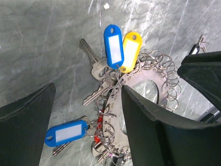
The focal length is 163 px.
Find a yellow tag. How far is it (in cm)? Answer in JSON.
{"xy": [131, 52], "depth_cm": 19.0}
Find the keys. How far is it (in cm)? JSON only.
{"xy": [95, 71], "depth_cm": 17.7}
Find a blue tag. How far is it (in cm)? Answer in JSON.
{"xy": [113, 47], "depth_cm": 17.6}
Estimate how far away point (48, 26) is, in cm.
13.7
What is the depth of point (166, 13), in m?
0.219
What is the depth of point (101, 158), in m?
0.222
